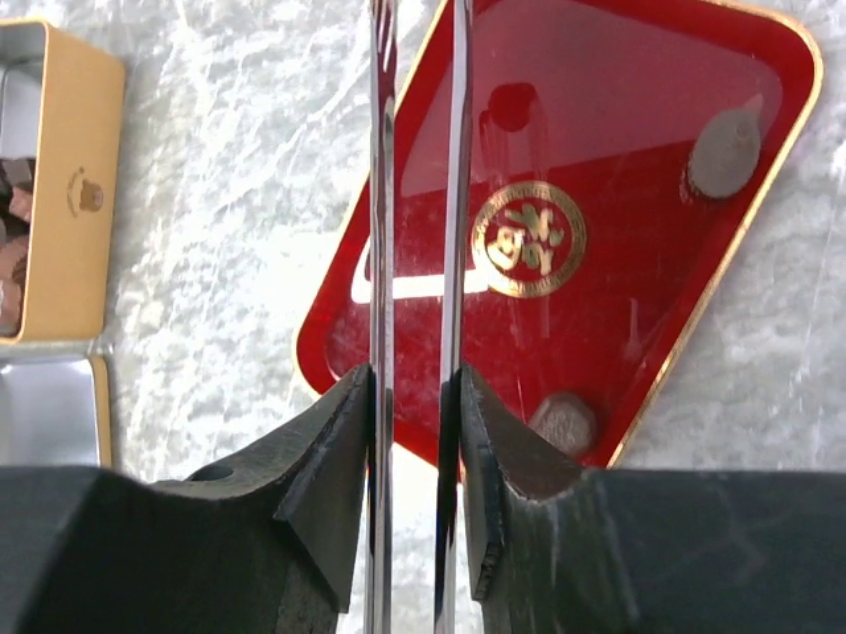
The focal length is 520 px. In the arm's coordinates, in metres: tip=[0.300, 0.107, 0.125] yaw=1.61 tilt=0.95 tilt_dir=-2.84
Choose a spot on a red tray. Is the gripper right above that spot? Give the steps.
Red tray: pixel (598, 93)
Spot straight below the gripper: (503, 358)
Error right in the image ~ 0.046 m
Error up in the image ~ 0.126 m
Image right, in the arm's axes = (cos(yaw), sin(yaw)) = (cos(1.61), sin(1.61)) = (-0.039, 0.999)
Image up, in the arm's axes = (-sin(yaw), cos(yaw)) = (-0.999, -0.039)
Move = error right * image right + error up * image up = 0.046 * (-0.039, 0.999) + 0.126 * (-0.999, -0.039) = (-0.128, 0.041) m
New position = tip + move = (0.300, 0.107) + (-0.128, 0.041) = (0.172, 0.148) m
Distance to move = sqrt((-0.128)**2 + 0.041**2) = 0.134 m
Lined up (within 0.02 m)? 0.134 >= 0.02, so no
